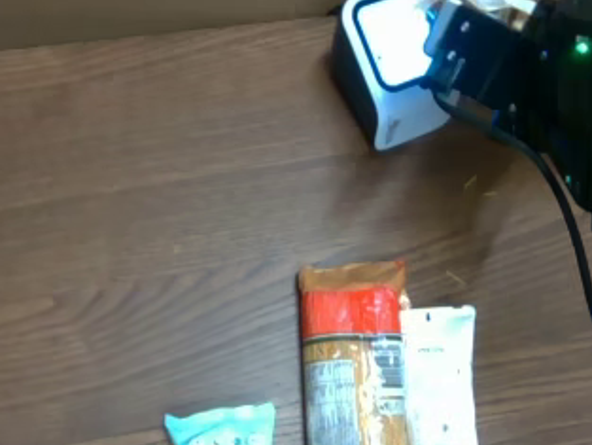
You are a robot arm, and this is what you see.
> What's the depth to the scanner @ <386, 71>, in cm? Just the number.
55.4
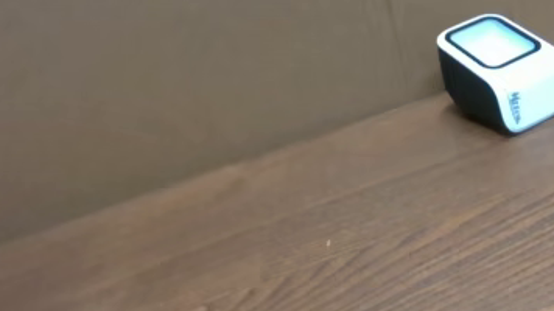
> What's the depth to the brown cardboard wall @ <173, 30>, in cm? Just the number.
60.2
